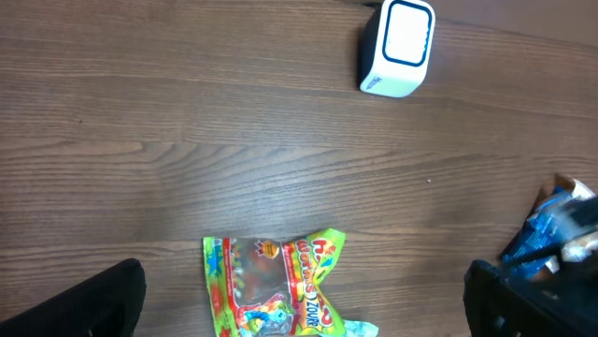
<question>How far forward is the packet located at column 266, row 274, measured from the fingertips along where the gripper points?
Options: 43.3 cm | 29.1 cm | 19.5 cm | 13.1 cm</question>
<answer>19.5 cm</answer>
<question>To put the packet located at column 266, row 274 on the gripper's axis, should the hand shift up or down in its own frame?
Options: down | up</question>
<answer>down</answer>
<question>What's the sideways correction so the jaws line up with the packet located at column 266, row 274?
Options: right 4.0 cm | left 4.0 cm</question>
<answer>left 4.0 cm</answer>
